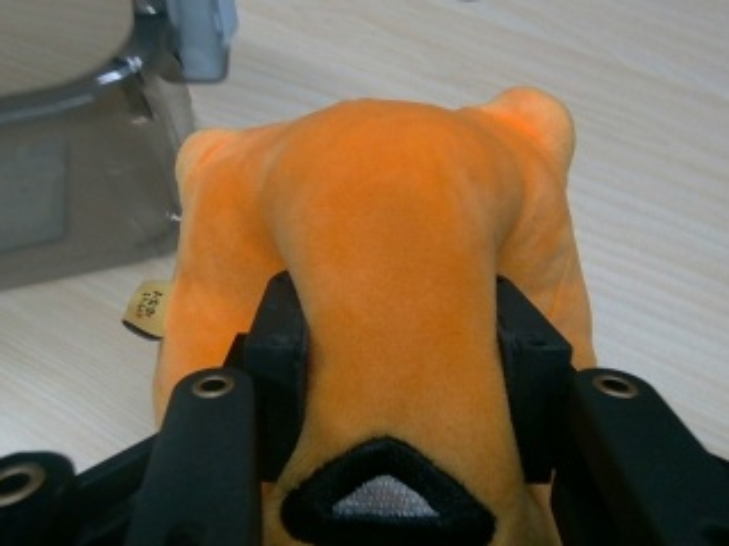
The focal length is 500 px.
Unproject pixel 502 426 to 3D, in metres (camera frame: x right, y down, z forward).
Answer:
(0.020, 0.023, 0.074)

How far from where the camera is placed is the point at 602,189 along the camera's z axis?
0.950 feet

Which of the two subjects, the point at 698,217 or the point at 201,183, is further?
the point at 698,217

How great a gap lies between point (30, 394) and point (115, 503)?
21.1cm

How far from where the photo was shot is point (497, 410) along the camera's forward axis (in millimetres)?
75

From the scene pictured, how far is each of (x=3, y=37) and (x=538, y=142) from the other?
384 mm

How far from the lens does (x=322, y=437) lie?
0.242ft

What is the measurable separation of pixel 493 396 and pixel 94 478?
0.057 meters

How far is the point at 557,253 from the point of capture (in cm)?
11.6

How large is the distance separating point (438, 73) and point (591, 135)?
10.2 centimetres

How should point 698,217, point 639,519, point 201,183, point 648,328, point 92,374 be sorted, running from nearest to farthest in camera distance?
point 639,519, point 201,183, point 92,374, point 648,328, point 698,217

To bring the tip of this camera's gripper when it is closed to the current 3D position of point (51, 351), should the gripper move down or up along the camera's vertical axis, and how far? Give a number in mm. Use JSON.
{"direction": "down", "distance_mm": 31}

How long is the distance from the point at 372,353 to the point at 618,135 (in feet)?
0.961

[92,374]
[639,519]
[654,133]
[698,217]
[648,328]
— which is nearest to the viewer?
[639,519]

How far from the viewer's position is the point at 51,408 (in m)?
0.227

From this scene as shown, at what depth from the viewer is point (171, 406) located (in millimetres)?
65

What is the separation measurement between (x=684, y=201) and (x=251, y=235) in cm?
27.7

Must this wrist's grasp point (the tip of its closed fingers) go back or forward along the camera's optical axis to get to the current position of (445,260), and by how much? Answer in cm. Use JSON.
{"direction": "back", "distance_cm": 3.1}

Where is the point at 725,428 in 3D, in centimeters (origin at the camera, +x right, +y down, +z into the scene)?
(16.7, 7.2, 23.5)

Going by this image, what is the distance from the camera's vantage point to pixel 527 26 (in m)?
0.346

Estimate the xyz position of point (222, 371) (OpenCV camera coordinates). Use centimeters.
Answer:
(-2.1, 1.5, 7.3)

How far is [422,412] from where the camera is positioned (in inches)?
2.88

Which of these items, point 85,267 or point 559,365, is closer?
point 559,365

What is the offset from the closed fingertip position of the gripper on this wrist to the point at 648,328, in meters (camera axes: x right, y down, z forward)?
(0.139, 0.020, 0.142)

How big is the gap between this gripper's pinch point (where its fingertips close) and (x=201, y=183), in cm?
5.3

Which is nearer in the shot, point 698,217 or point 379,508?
point 379,508

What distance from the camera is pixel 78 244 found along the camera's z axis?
10.35 inches
